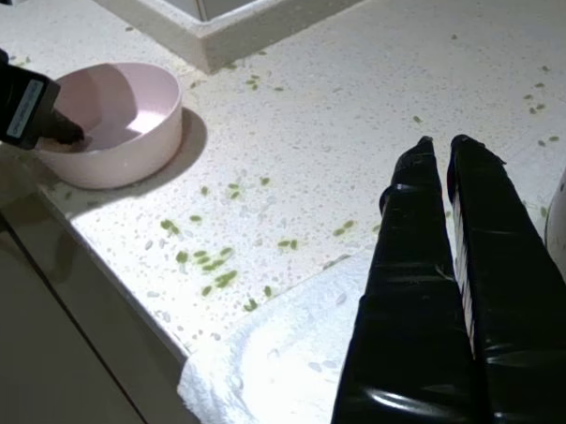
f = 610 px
Estimate how far from the lens the spot at pixel 564,133 is. Answer: Roughly 45.4 centimeters from the viewpoint.
Estimate depth: the spot at pixel 328,193. Answer: It's about 45.4 centimeters away.
Which is closer to where the photo was taken from, the spot at pixel 250,56 or the spot at pixel 281,264? Answer: That would be the spot at pixel 281,264.
